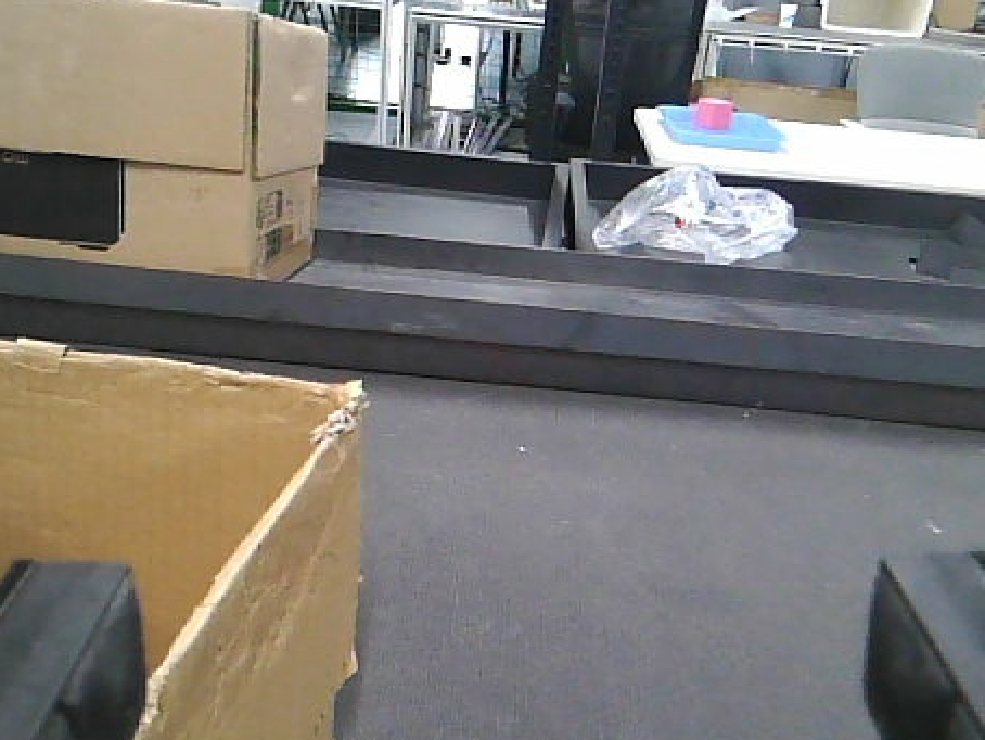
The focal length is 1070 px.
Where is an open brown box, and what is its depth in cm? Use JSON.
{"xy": [68, 482], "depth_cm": 50.4}
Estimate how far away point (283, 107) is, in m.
0.981
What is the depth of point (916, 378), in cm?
91.7
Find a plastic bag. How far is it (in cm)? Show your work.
Pixel: (695, 213)
Opposite edges: (614, 204), (795, 224)
Size in pixels = √((795 − 614)² + (224 − 204)²) = 182 px
True size ≈ 27.9 cm
Depth = focal length × true size / size in pixels = 1070 × 27.9 / 182 = 164.0 cm
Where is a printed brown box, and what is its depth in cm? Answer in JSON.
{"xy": [46, 113], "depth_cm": 89.4}
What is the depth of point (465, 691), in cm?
57.7
